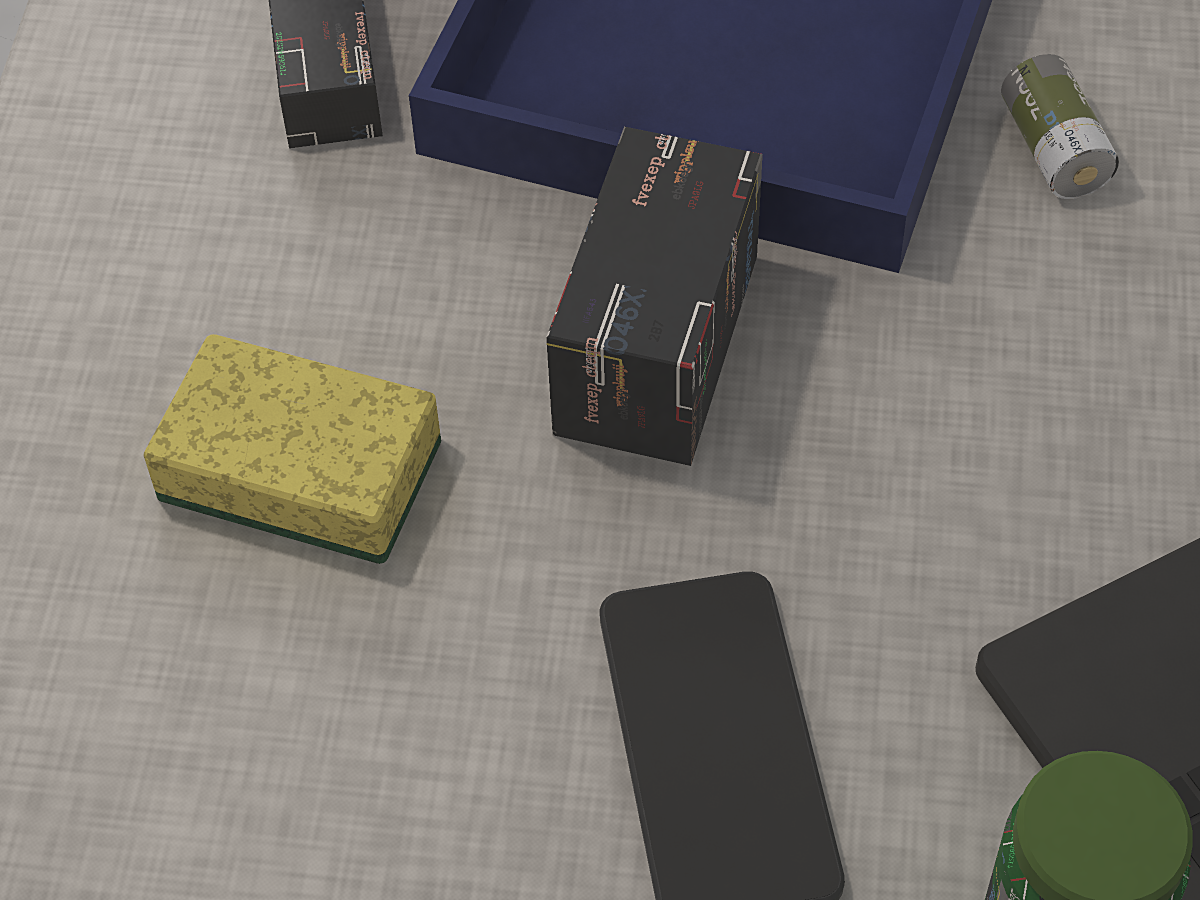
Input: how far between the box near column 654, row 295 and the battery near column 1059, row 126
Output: Looks like 22.6 cm.
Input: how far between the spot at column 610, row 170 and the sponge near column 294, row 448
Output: Looks like 17.9 cm.
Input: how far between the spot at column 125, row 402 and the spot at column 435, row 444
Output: Looks like 13.9 cm.
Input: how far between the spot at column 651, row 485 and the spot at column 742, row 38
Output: Looks like 26.0 cm.
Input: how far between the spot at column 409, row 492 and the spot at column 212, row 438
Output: Looks like 8.4 cm.
